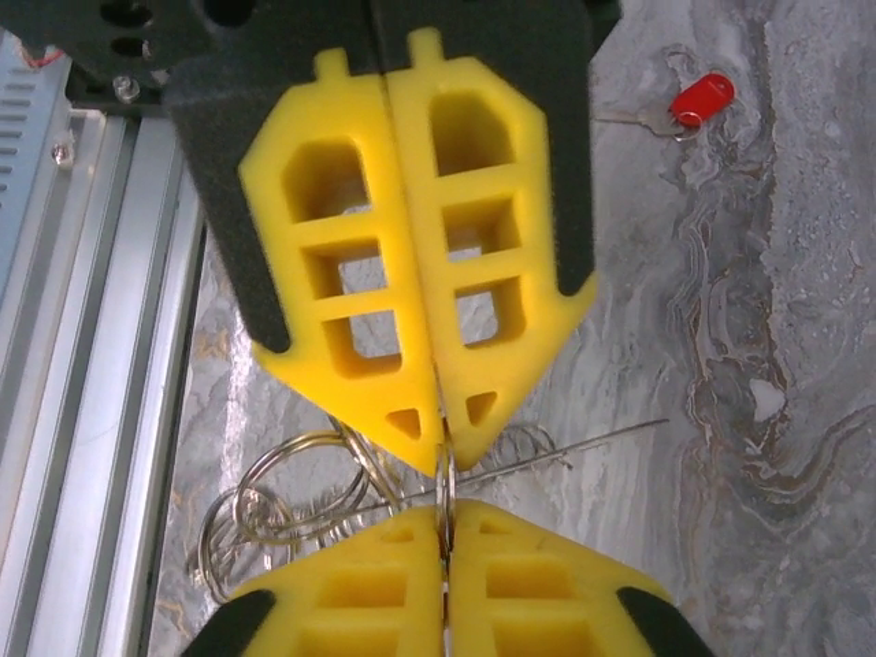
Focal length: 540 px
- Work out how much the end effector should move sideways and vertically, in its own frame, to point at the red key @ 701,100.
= Right: 6.1 in, up: 2.4 in
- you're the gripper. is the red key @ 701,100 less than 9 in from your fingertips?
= Nope
